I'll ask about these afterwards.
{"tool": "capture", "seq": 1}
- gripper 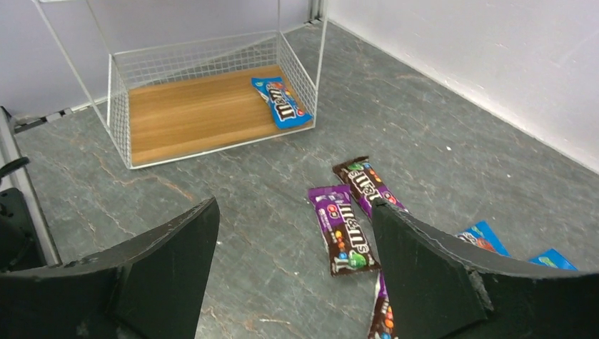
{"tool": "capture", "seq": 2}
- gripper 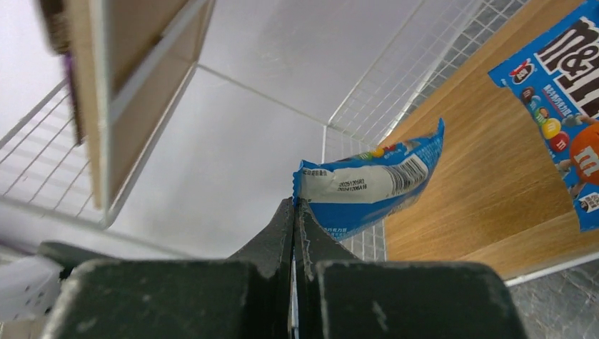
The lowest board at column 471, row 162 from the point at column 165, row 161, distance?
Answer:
42.0 cm
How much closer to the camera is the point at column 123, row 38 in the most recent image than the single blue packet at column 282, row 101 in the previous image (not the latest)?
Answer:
39.5 cm
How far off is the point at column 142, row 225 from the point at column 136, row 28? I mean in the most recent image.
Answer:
49.8 cm
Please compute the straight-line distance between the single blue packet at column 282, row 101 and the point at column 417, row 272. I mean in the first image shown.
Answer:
44.7 cm
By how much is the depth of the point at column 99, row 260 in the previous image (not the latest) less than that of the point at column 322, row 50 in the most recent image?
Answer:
32.7 cm
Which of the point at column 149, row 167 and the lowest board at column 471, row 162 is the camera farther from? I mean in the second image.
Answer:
the point at column 149, row 167
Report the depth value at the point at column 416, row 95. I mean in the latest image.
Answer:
33.0 cm
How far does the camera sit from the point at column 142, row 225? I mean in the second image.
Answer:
54.8 cm
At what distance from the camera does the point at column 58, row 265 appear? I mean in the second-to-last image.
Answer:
35.9 cm
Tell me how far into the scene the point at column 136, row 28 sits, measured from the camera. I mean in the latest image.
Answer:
12.7 cm
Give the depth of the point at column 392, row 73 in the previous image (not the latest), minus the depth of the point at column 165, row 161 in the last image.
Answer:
17.5 cm
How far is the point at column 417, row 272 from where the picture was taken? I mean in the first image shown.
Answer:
9.4 cm
